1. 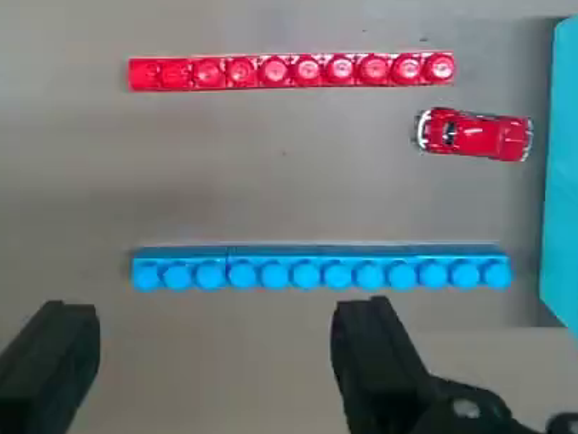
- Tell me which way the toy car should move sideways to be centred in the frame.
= left
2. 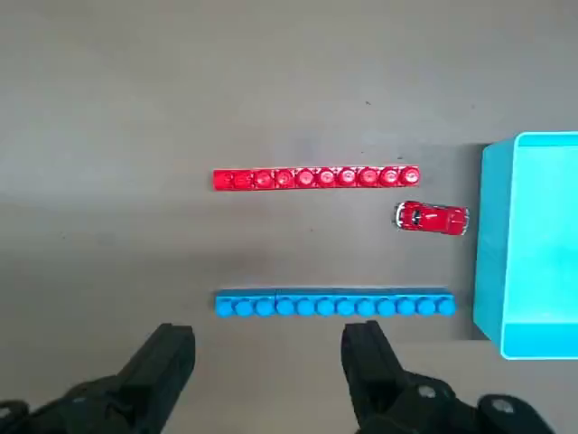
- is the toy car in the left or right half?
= right
